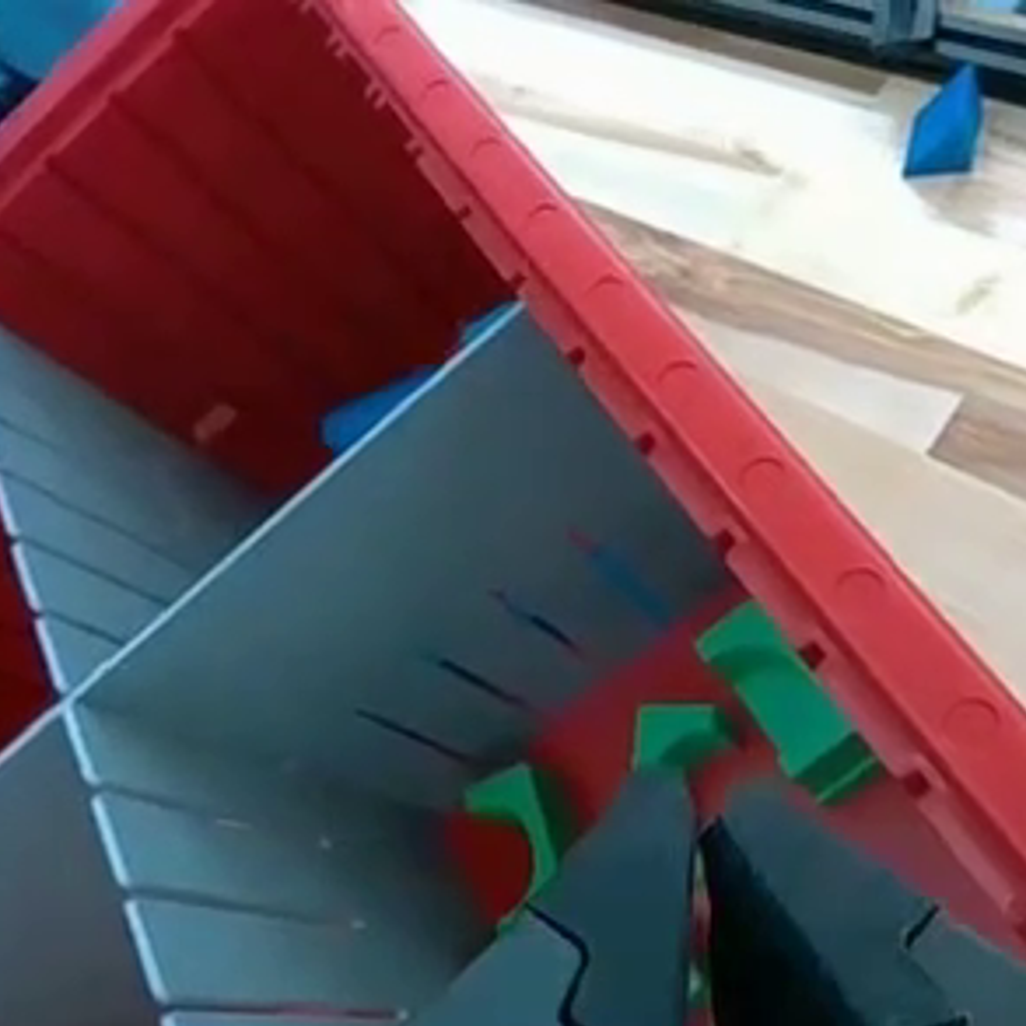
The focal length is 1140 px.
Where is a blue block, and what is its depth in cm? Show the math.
Pixel: (950, 120)
Opposite edges: (938, 172), (958, 73)
Size in the image = √((958 − 938)² + (172 − 73)²) = 101 px
Actual size ≈ 3.9 cm
Depth = focal length × actual size ÷ size in the image = 1140 × 3.9 ÷ 101 = 44.0 cm
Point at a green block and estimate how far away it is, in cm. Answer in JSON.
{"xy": [810, 737], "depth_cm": 35.5}
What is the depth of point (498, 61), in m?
0.612
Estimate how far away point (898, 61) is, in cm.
49.1
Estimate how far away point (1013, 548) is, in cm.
40.7
